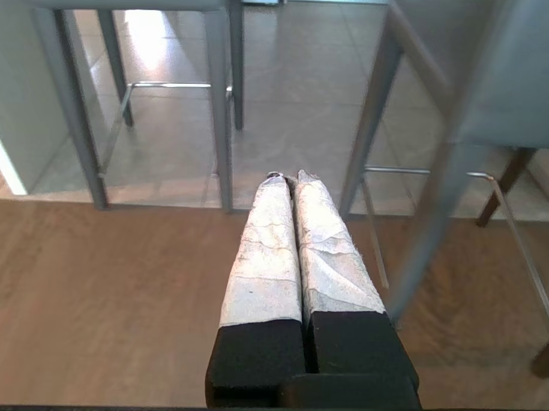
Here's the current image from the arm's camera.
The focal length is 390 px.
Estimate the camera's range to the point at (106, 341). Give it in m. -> Roughly 0.774 meters.
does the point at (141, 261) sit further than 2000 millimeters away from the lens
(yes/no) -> no
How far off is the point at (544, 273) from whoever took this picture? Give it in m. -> Roughly 0.972 meters from the viewpoint.
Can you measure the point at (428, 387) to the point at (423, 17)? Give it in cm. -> Somewhere around 66.4 centimeters.
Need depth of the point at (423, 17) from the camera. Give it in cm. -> It's 61.1 centimeters away.
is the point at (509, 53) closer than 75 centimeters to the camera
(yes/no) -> yes
